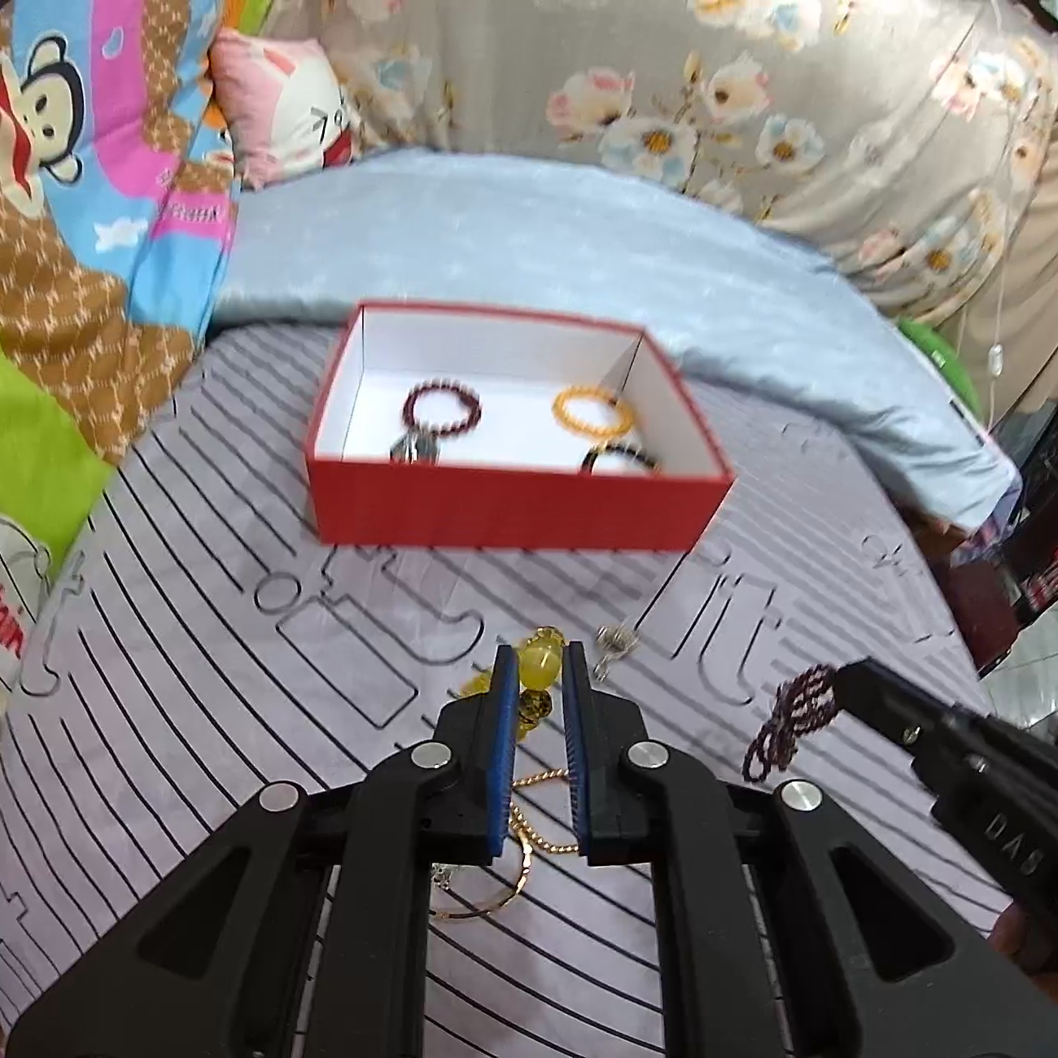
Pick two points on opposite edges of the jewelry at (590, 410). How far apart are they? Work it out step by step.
Real span ≈ 6.7 cm
Edges: (555, 398), (633, 426)
Apparent span = sqrt((633 - 555)^2 + (426 - 398)^2) = 83 px
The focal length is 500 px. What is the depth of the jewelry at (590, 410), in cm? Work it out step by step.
Distance = focal length * real span / apparent span = 500 * 6.7 / 83 = 40.4 cm
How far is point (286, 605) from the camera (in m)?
0.233
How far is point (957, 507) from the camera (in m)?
0.527
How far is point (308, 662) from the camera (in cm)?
21.8
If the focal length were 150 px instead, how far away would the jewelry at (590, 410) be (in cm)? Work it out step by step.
Distance = focal length * real span / apparent span = 150 * 6.7 / 83 = 12.1 cm
